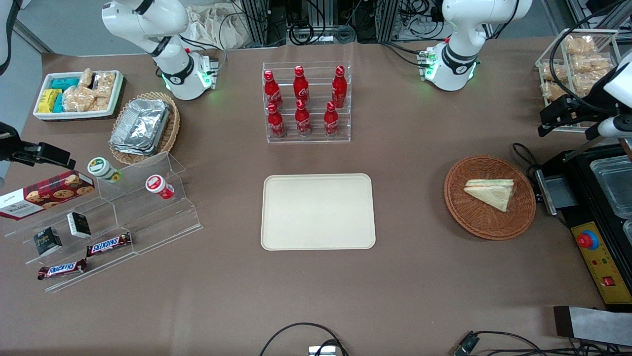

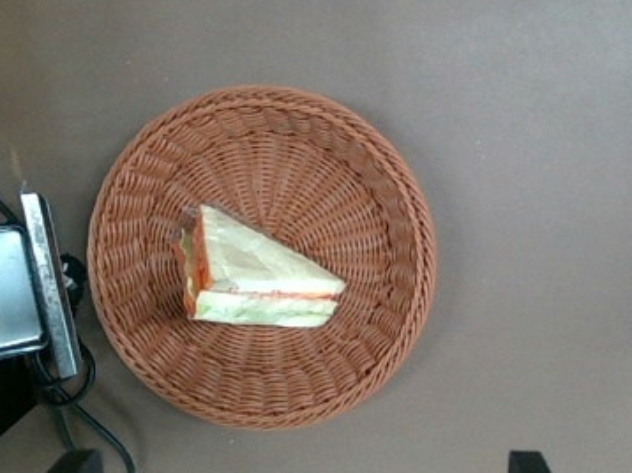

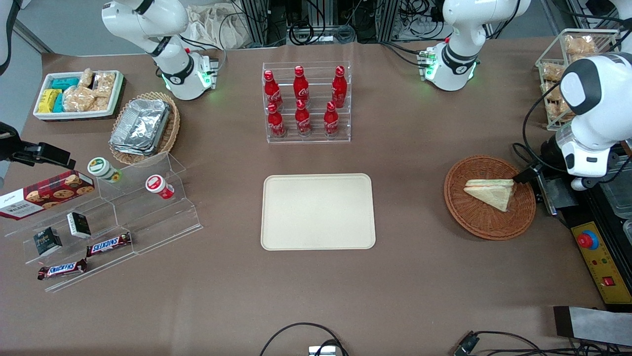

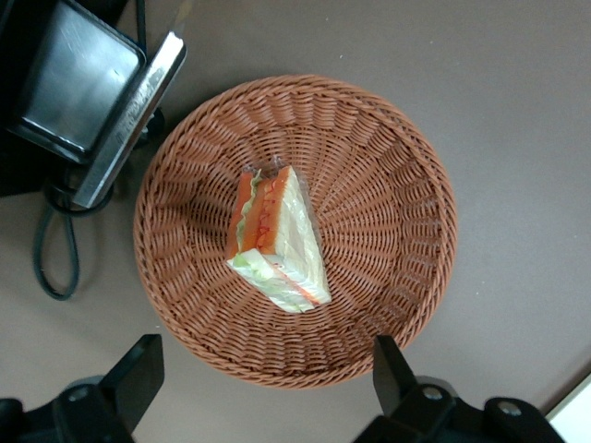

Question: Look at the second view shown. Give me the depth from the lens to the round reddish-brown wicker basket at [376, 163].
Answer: 57.0 cm

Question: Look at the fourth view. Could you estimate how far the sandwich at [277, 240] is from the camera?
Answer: 24.6 cm

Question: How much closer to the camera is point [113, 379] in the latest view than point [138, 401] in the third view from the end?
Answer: 54.3 cm

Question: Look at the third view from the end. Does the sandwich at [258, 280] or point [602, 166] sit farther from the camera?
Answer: point [602, 166]

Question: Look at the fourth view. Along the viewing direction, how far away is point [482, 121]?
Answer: 35.9 cm

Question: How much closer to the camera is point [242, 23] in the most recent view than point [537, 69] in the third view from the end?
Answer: 26.8 cm

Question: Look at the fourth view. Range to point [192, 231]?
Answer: 36.1 cm

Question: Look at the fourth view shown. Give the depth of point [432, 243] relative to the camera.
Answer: 33.3 cm

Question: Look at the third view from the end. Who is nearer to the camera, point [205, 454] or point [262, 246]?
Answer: point [262, 246]

